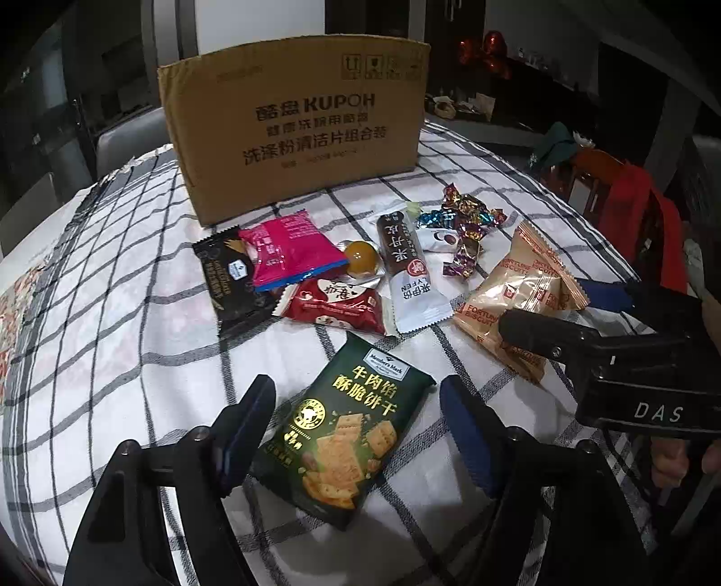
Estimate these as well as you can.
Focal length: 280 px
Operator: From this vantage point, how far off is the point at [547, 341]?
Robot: about 9.6 cm
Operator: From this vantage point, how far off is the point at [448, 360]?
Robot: about 14.3 cm
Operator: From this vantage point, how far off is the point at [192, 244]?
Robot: about 18.6 cm
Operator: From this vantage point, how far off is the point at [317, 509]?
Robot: about 9.2 cm
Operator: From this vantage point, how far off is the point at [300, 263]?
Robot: about 16.3 cm
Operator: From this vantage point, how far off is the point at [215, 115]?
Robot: about 14.6 cm
